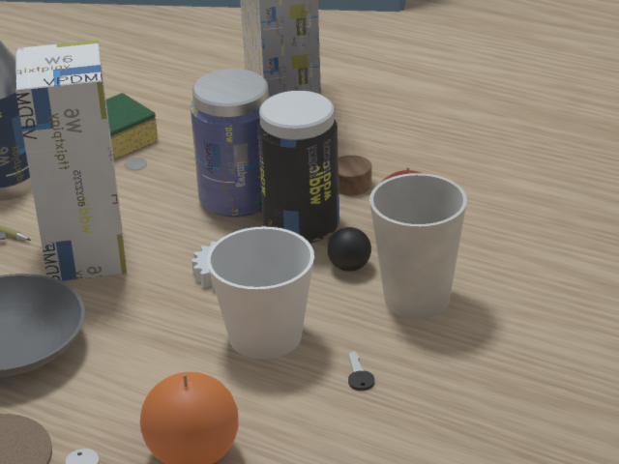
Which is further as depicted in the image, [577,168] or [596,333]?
[577,168]

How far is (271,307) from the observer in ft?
3.80

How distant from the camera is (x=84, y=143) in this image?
1226 mm

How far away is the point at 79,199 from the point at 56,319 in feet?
0.35

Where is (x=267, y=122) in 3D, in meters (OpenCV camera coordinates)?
(-0.037, -0.097, 1.274)

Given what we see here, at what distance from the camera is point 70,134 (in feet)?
4.00

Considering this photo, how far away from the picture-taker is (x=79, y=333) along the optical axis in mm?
1237

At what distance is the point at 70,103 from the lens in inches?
47.34

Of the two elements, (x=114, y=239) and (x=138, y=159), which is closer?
(x=114, y=239)

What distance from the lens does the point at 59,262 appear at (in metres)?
1.29

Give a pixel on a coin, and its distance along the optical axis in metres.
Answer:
[135, 163], 1.461 metres

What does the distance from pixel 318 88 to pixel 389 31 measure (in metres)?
0.31

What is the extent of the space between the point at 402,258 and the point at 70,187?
29.6cm

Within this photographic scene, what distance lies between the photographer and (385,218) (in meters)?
1.18

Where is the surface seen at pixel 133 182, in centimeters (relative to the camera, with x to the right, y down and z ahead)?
(-17.5, -5.0, 143.6)

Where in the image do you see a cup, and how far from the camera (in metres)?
(417,247), 1.185 metres

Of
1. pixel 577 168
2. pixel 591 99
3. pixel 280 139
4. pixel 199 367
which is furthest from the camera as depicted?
pixel 591 99

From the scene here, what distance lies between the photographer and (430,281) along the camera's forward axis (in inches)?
47.72

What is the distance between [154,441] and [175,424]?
0.079ft
